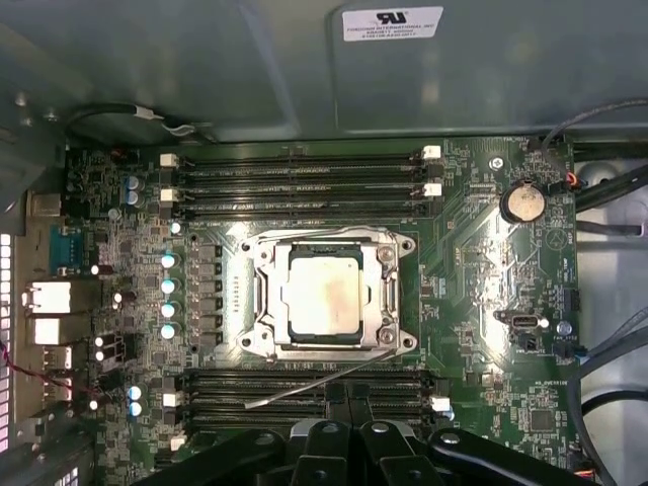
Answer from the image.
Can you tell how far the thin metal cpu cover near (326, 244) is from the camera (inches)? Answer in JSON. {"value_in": 9.2}
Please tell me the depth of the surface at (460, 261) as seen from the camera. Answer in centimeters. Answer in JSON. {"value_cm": 23.0}
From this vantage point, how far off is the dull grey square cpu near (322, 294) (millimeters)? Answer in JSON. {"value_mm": 227}
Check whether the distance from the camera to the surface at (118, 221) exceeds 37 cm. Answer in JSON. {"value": false}
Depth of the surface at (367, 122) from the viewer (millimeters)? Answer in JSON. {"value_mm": 216}
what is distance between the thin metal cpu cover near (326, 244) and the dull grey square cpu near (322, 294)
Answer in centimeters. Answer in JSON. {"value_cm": 2.9}
